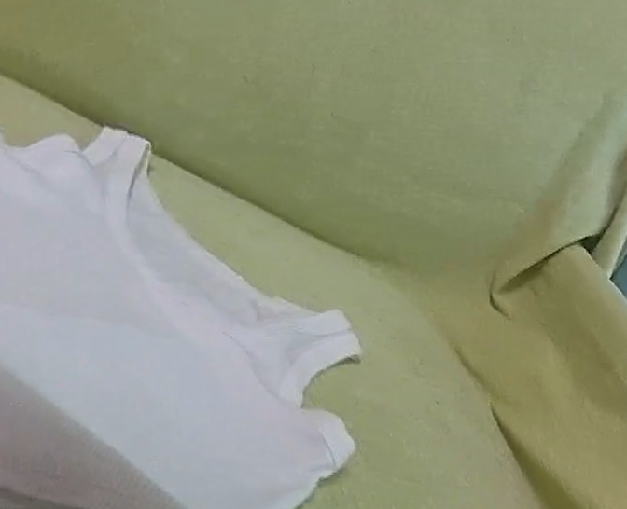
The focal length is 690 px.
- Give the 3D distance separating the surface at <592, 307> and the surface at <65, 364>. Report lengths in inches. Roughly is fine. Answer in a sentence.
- In the real scene, the surface at <592, 307> and the surface at <65, 364> are separated by 20 inches, point to point.
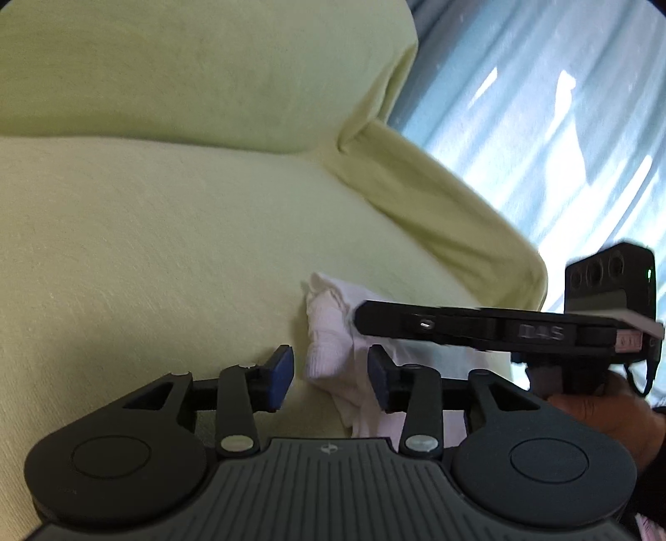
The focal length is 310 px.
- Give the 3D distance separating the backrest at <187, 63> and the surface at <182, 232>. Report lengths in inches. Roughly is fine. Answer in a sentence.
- In the real scene, the backrest at <187, 63> and the surface at <182, 232> are separated by 8 inches, point to point.
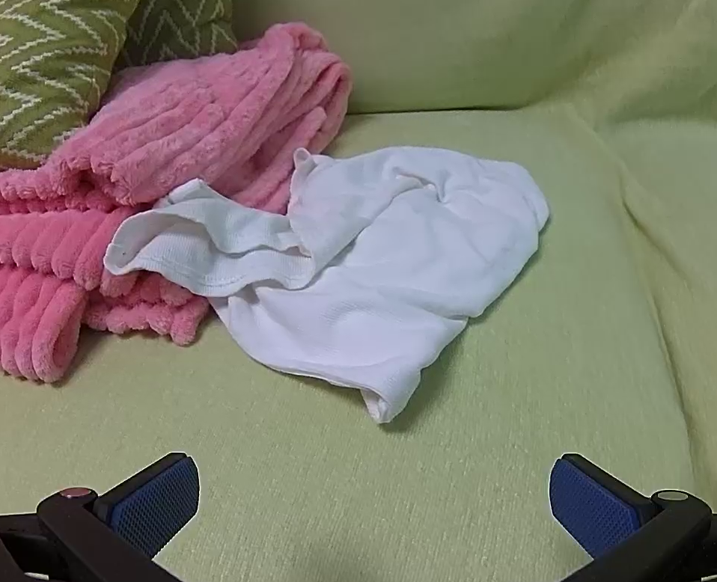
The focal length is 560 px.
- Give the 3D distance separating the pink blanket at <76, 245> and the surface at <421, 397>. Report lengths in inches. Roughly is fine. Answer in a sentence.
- In the real scene, the pink blanket at <76, 245> and the surface at <421, 397> are separated by 7 inches, point to point.
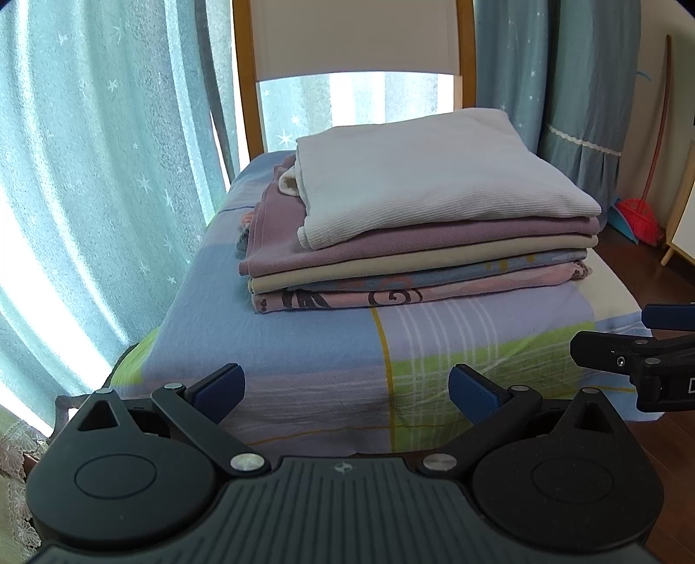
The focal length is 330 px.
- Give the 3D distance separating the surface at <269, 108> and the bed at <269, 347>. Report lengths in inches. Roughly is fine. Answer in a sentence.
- In the real scene, the surface at <269, 108> and the bed at <269, 347> are separated by 16 inches, point to point.
